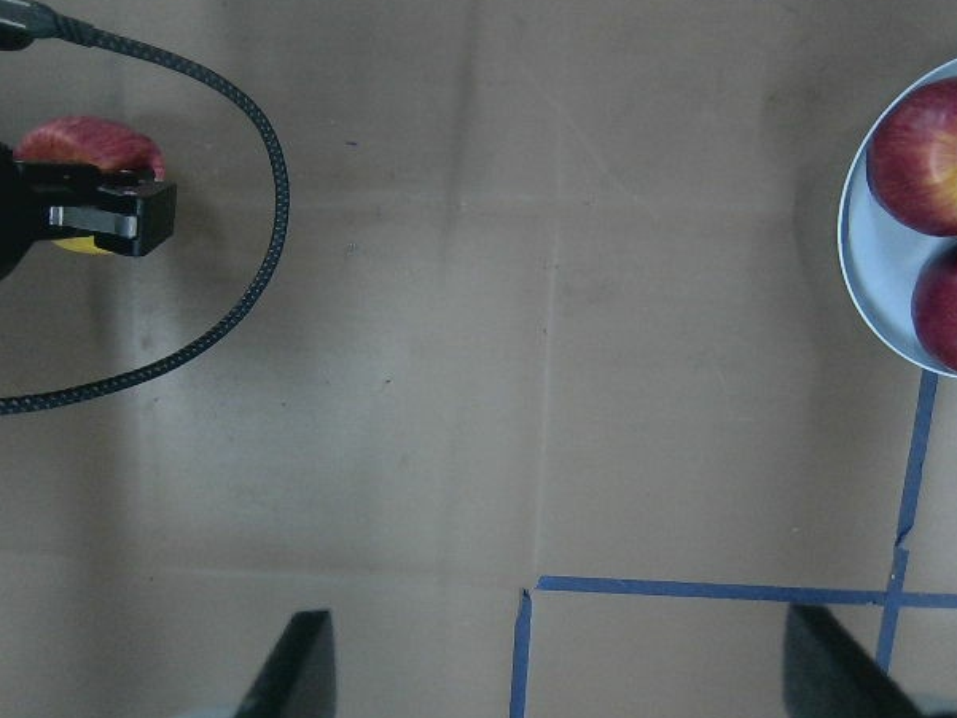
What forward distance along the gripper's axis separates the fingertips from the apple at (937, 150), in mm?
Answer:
About 211 mm.
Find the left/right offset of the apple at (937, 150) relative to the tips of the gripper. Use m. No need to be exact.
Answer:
Right 0.20 m.
